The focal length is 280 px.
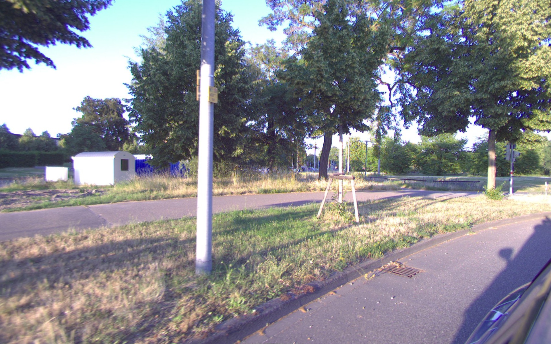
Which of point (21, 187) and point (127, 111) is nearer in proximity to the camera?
point (127, 111)

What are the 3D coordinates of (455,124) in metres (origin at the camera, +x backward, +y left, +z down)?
(-13.16, -8.47, -1.98)

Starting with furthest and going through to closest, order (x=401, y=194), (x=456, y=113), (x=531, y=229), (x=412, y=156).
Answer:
(x=412, y=156), (x=401, y=194), (x=456, y=113), (x=531, y=229)

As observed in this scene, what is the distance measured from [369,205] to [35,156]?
152 feet

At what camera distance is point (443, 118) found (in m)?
13.1

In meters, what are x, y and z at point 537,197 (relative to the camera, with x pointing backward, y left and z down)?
(-14.76, -13.80, 1.43)

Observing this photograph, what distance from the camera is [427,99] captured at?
13641 millimetres

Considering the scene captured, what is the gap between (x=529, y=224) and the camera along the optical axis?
8.03m

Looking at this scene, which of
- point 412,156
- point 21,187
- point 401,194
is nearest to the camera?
point 401,194

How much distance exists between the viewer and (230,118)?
13.2 metres

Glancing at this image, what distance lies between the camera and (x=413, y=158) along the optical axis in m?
59.5

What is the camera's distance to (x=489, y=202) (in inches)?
469

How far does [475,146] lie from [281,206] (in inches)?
2276

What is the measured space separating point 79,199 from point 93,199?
3.22ft

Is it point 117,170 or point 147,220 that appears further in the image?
point 117,170

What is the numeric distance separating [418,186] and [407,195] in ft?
25.2

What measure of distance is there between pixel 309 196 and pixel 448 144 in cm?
5122

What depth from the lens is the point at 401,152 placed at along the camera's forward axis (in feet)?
188

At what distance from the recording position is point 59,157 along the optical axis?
162 ft

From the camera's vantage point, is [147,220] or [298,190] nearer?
[147,220]

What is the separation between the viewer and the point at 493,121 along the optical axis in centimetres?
1137

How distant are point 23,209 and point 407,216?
11185mm

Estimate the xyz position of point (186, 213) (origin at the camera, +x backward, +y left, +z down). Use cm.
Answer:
(-840, 250, 129)
